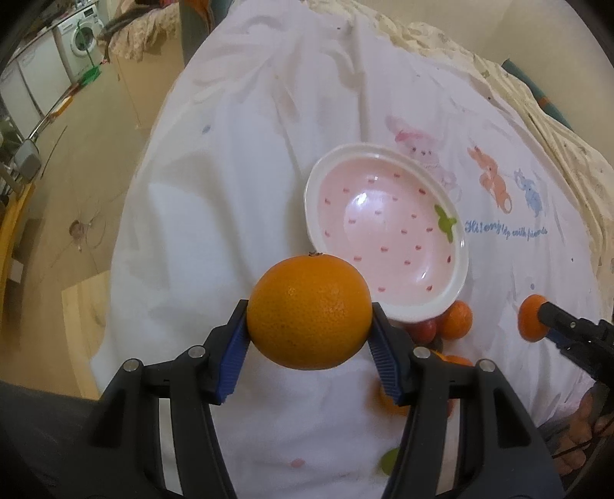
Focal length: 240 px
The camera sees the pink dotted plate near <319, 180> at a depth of 9 inches.
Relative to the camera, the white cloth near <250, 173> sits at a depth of 8 inches.
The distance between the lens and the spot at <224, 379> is 3 inches.
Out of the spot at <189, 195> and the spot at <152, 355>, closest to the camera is the spot at <152, 355>.
